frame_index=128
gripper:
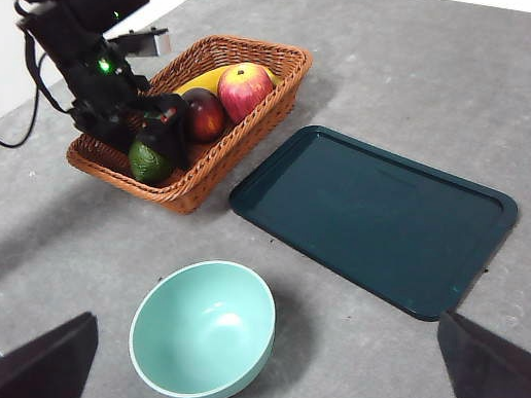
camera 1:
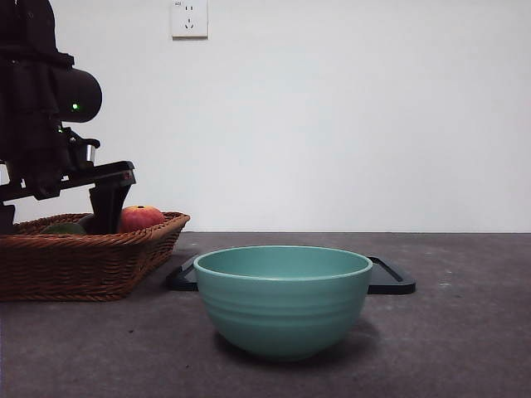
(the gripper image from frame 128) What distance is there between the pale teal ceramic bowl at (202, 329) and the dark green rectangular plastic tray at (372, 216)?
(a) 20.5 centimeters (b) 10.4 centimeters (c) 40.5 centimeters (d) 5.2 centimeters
a
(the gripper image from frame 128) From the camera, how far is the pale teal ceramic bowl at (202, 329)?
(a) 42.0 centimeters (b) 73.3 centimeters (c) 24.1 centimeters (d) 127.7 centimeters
a
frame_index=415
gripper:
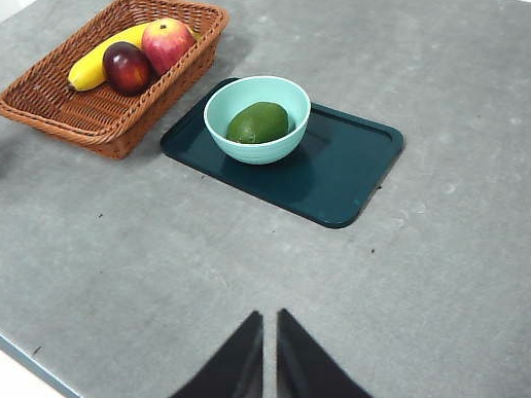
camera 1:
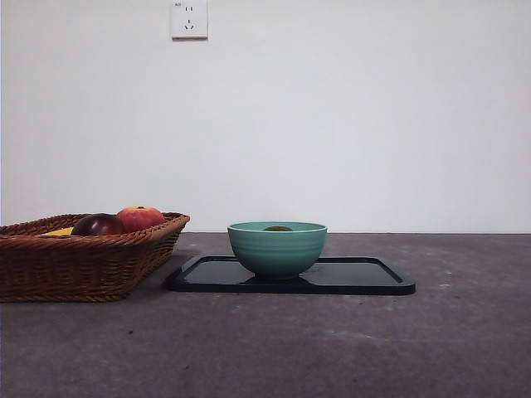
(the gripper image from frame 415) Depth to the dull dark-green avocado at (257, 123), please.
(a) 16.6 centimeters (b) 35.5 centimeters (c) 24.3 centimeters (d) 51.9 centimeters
d
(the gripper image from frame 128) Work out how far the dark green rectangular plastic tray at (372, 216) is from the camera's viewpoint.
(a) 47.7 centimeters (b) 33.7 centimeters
a
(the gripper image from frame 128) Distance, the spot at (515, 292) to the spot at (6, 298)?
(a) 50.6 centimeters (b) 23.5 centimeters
a
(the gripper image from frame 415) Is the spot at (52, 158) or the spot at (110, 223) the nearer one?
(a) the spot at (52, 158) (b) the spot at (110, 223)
b
